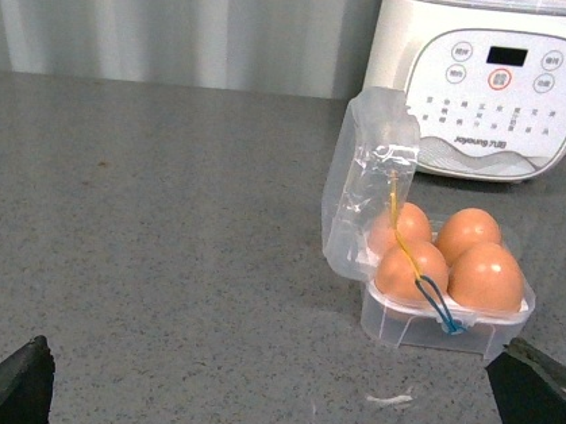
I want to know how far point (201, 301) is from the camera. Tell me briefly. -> 36 cm or so.
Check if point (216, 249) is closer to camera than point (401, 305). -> no
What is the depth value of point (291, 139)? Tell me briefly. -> Looks like 64 cm.
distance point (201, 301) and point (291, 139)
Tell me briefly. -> Somewhere around 32 cm.
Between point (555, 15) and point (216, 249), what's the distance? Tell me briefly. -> Best guess: 35 cm.
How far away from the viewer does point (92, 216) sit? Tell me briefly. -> Approximately 44 cm.
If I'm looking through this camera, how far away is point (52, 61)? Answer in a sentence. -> The camera is 77 cm from point (52, 61).
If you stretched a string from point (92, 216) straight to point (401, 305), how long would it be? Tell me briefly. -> Roughly 26 cm.
